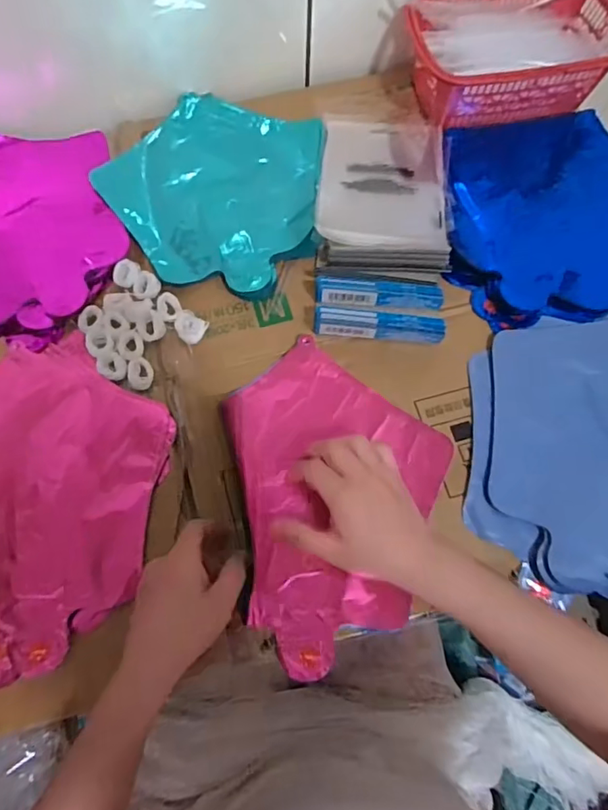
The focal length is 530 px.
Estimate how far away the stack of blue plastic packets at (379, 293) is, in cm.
48.0
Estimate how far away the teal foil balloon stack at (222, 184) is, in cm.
53.7
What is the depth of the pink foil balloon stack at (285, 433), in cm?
44.5
